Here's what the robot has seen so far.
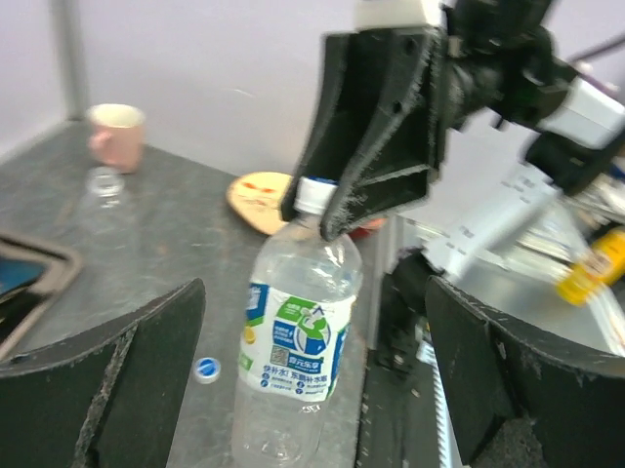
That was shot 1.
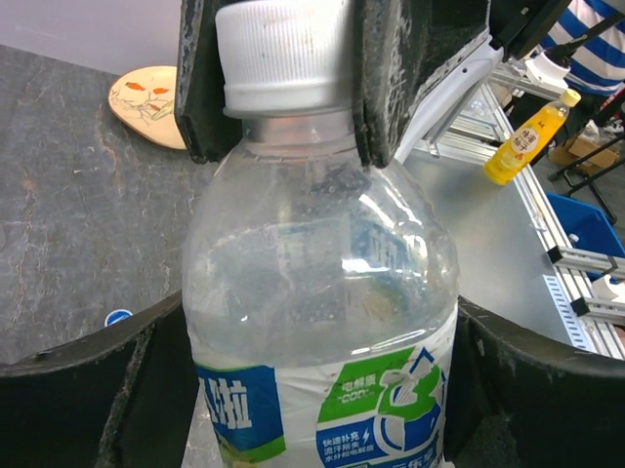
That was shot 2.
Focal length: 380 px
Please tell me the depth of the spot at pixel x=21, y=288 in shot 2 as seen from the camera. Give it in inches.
16.1
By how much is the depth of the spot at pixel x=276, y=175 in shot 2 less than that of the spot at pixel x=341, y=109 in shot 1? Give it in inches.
6.6
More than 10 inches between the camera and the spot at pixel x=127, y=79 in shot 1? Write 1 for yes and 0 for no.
1
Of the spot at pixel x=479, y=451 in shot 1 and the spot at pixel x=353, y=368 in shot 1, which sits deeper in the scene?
spot at pixel x=353, y=368 in shot 1
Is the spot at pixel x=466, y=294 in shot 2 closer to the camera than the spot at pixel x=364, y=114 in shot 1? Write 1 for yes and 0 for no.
0
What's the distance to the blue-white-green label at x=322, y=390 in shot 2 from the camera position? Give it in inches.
2.8
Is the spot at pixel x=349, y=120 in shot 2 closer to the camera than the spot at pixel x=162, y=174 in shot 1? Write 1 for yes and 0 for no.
1
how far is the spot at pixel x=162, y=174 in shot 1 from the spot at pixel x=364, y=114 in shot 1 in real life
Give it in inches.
24.7
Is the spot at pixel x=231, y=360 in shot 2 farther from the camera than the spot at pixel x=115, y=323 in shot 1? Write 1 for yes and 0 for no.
0
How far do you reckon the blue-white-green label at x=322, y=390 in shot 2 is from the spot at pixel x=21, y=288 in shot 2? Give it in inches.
18.4
